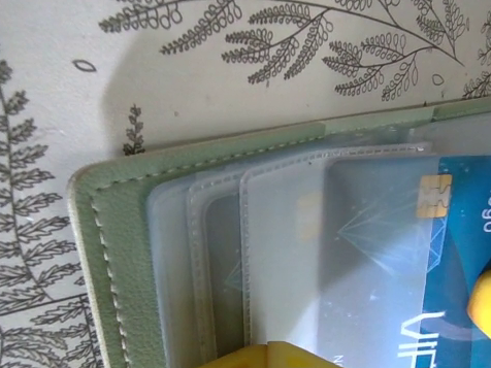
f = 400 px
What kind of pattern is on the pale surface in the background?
It has dark, line-drawn leafy sprigs and branches.
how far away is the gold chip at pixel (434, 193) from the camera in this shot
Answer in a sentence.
The distance from the camera to the gold chip at pixel (434, 193) comes out to 100 mm.
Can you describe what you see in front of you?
I see an open green holder with clear plastic sleeves and a blue chip card, lying on a pale surface printed with dark leafy sprigs. Yellow shapes that look like my gripper's fingertips show at the bottom and right edges of the view.
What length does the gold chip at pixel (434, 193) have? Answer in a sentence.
The maximum extent of the gold chip at pixel (434, 193) is roughly 11 mm.
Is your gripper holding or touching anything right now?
Contact isn't clear from this view
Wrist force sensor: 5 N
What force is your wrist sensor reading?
My wrist force sensor is reading 5 N.
